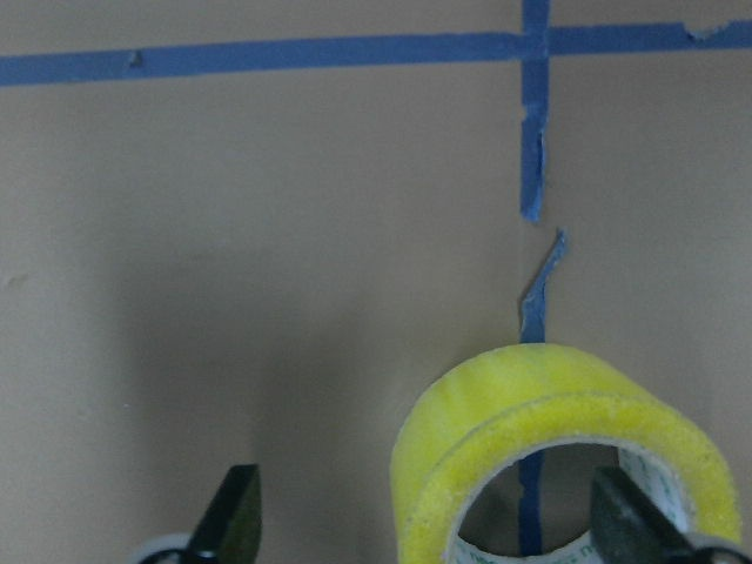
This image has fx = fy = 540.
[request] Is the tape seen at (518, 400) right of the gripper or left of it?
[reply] right
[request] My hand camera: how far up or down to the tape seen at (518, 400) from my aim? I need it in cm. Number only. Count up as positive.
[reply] 2
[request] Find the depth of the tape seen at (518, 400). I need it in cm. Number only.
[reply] 17
